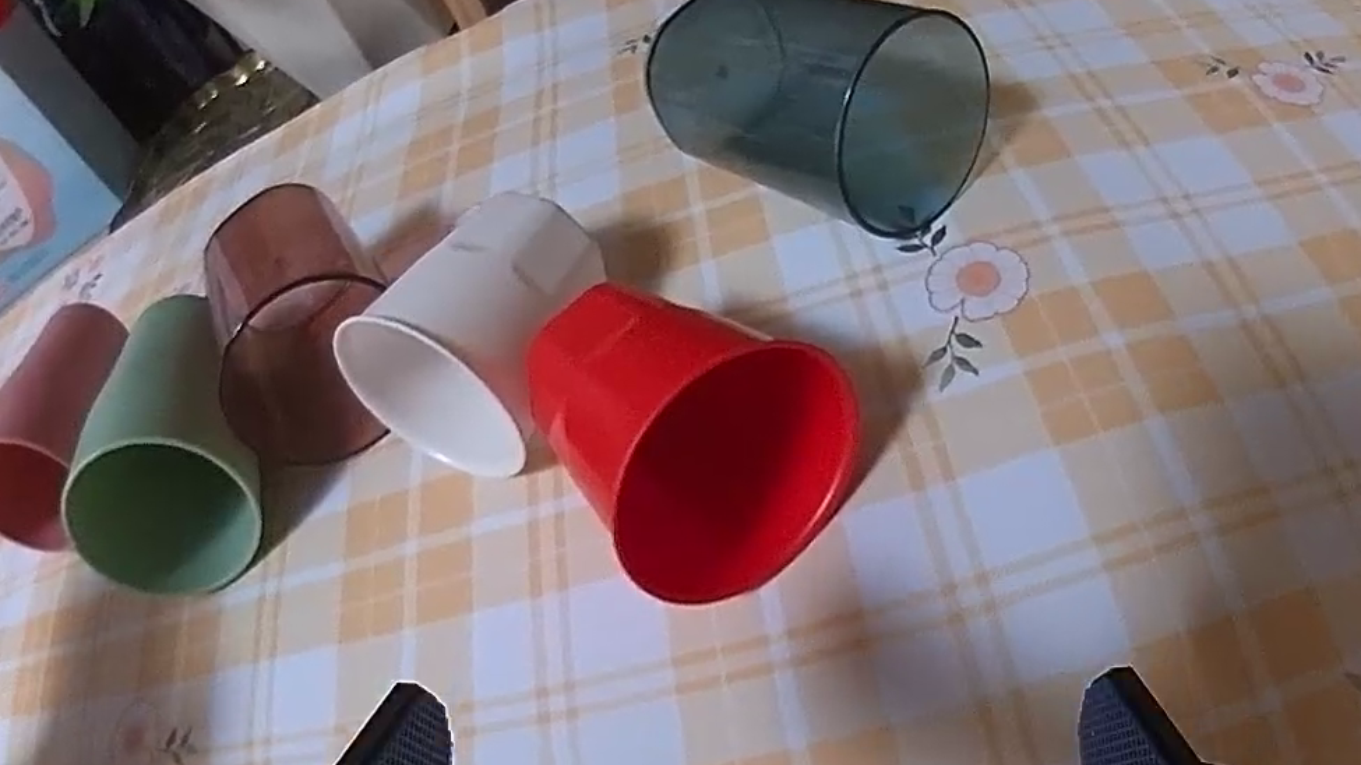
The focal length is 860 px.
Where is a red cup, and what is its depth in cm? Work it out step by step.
Pixel: (712, 444)
Edges: (625, 288), (788, 563)
Size in the image = sqrt((788 - 625)**2 + (563 - 288)**2) = 320 px
Real size ~ 7.8 cm
Depth = focal length * real size / size in the image = 860 * 7.8 / 320 = 21.0 cm
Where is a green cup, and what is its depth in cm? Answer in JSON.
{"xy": [161, 489], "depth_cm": 25.9}
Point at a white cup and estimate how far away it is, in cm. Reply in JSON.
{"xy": [457, 293], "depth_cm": 21.2}
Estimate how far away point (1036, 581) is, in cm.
19.3
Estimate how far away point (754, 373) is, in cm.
19.4
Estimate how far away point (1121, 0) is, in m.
0.303
